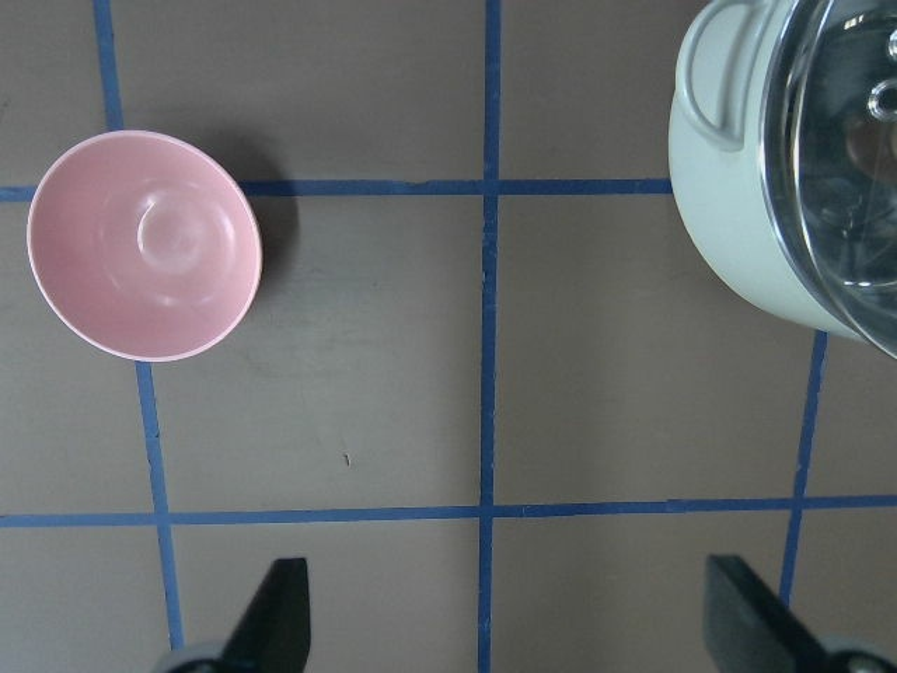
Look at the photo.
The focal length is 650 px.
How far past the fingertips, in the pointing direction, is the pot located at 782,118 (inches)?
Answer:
6 in
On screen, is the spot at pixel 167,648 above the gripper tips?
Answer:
no
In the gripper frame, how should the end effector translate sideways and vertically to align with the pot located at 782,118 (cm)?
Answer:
right by 14 cm, up by 14 cm
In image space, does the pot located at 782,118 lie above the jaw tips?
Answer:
yes
